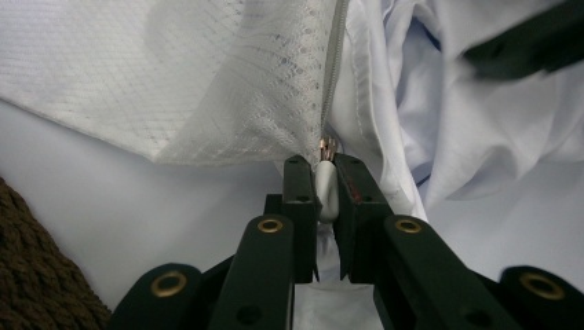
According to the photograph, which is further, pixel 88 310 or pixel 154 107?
pixel 154 107

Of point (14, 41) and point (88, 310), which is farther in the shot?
point (14, 41)

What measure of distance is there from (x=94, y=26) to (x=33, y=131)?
8.2 centimetres

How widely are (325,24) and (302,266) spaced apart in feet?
0.230

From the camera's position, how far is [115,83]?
0.625 ft

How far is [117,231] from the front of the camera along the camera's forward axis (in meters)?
0.161

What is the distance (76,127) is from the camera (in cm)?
17.9

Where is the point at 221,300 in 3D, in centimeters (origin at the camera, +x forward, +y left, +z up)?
(4.7, 1.1, -2.2)

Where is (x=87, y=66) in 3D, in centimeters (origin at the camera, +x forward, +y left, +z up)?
(19.3, 13.4, 6.4)

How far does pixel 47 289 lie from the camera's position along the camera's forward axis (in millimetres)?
120

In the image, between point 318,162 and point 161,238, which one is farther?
point 161,238

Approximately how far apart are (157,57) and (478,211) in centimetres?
23.0

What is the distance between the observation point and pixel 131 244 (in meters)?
0.160

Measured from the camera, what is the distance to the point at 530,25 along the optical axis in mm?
105

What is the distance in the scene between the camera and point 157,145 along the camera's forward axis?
0.575 feet

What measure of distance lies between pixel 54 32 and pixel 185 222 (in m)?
0.161

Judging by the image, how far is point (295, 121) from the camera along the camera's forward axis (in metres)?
0.092

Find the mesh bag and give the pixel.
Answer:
(193, 76)
